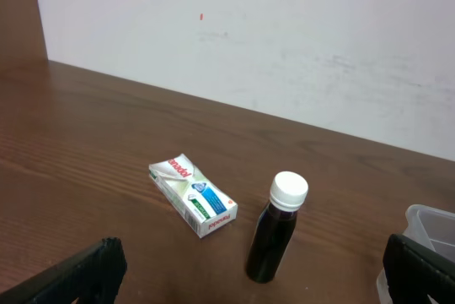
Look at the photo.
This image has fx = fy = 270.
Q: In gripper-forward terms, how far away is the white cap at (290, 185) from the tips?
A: 118 mm
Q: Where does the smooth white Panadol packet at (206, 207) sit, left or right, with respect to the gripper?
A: left
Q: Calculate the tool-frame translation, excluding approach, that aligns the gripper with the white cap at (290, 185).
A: right by 35 mm, then down by 49 mm
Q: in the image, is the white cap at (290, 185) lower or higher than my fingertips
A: higher
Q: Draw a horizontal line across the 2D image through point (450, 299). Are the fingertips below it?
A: no
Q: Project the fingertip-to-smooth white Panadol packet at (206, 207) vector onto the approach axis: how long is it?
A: 168 mm
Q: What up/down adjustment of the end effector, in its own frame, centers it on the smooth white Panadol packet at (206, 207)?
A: down by 110 mm
